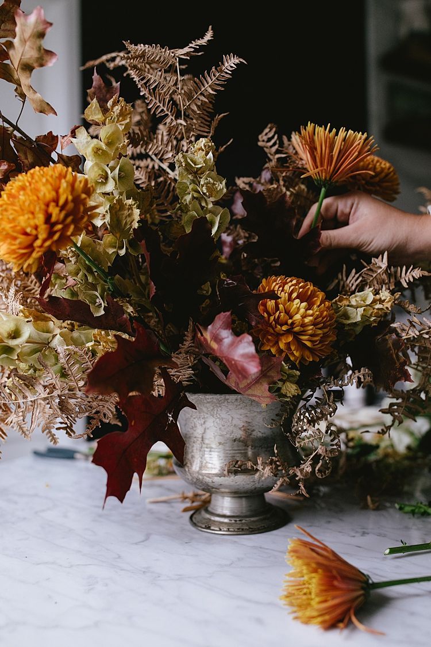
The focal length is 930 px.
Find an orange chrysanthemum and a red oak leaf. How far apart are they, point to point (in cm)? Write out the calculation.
Orange chrysanthemum: pixel (323, 585), depth: about 92.3 cm
Red oak leaf: pixel (141, 436), depth: about 102.2 cm
Gap across the image: about 23.1 cm
Depth gap = 102.2 - 92.3 = 9.9 cm
Distance = sqrt(gap across the image^2 + depth gap^2) = sqrt(23.1^2 + 9.9^2) = 25.1 cm
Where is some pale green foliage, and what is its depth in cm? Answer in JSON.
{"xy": [201, 187], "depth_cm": 109.3}
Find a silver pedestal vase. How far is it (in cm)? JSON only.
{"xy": [224, 446], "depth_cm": 114.3}
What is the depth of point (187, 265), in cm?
106.9
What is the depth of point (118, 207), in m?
1.059
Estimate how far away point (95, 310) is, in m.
1.071
